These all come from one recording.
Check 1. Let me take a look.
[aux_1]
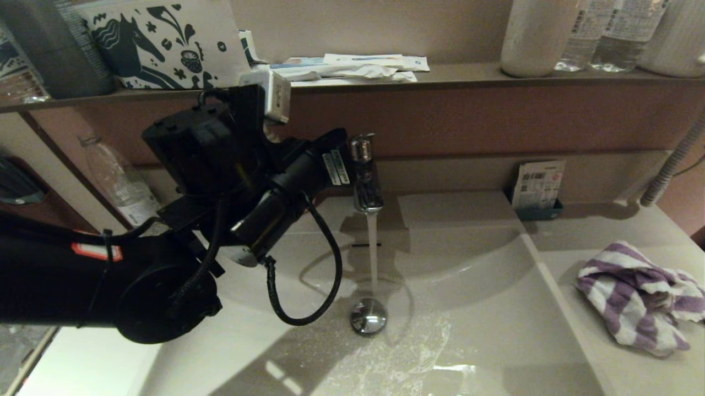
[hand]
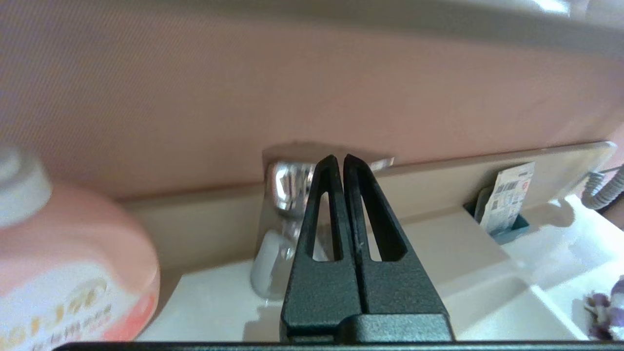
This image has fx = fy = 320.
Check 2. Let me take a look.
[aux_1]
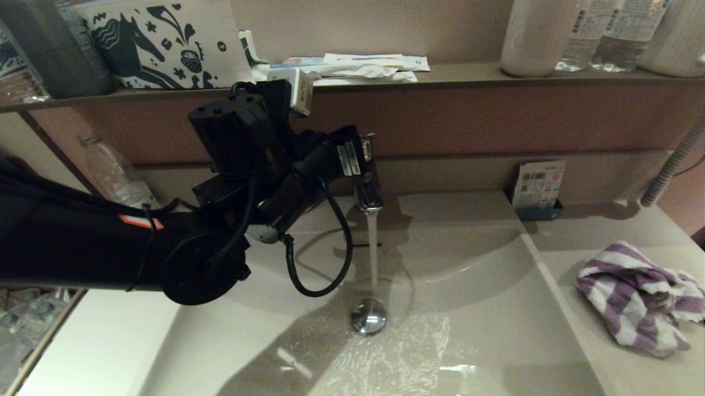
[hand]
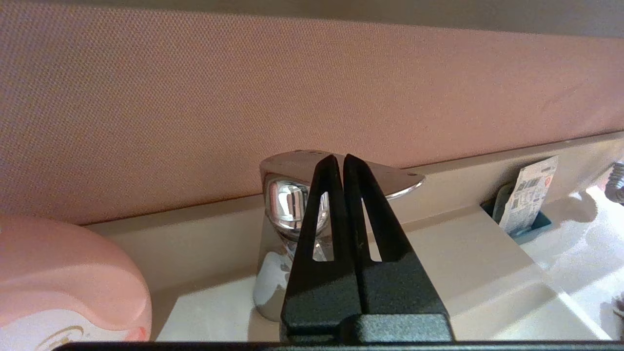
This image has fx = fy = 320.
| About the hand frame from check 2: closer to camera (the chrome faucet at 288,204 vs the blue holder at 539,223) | The chrome faucet |
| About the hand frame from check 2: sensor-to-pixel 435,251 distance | 13.5 inches |
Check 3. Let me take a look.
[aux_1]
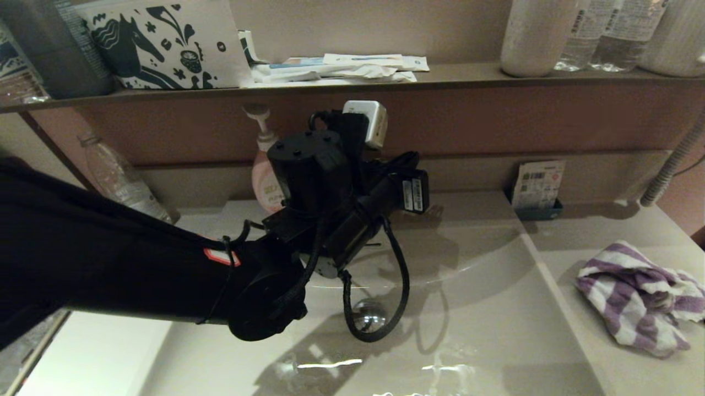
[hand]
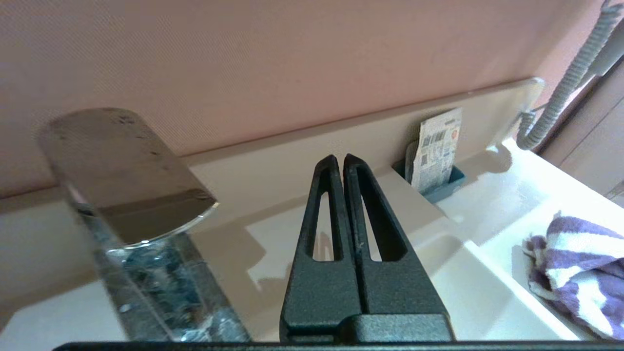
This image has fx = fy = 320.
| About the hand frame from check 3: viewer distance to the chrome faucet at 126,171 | 4.6 inches |
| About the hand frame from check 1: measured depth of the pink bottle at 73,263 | 7.0 inches |
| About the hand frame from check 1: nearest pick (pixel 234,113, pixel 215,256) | Pixel 234,113 |
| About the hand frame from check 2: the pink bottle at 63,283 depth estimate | 6.1 inches |
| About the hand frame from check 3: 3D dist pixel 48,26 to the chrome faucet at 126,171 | 3.9 inches |
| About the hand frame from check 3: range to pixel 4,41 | 5.8 inches |
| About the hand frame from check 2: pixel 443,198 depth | 14.2 inches |
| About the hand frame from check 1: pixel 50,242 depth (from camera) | 6.6 inches |
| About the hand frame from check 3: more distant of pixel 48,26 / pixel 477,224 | Pixel 477,224 |
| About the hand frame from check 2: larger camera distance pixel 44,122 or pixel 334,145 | Pixel 334,145 |
